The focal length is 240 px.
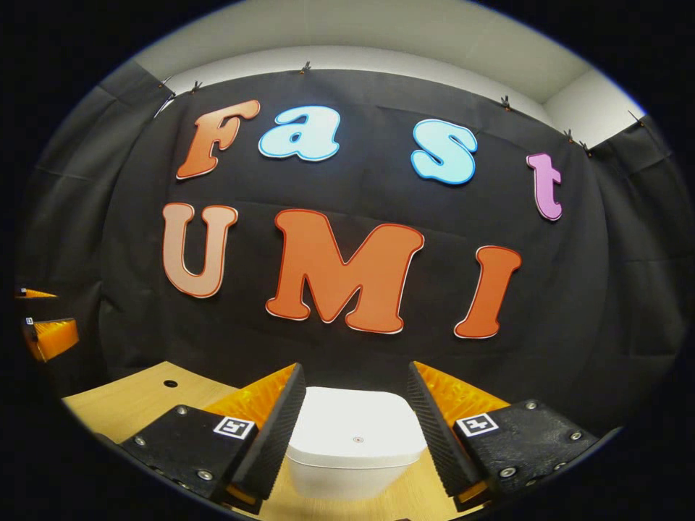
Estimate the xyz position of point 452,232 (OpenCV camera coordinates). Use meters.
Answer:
(0.252, -0.077, 0.511)

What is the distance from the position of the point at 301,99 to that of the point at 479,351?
972mm

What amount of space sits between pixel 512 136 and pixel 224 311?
107.1cm

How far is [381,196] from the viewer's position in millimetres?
518

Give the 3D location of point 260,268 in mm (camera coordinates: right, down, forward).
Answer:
(-213, 20, 537)

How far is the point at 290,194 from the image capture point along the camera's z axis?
1.728 ft

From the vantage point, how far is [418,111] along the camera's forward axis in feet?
1.685

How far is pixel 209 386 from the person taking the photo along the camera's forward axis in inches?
22.57

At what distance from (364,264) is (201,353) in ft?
1.961

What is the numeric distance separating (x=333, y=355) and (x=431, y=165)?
603 mm

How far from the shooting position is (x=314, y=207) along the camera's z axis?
1.720 feet

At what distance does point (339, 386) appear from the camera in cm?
54.9

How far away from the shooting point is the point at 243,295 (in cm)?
54.6

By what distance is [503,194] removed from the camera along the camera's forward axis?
0.505 metres
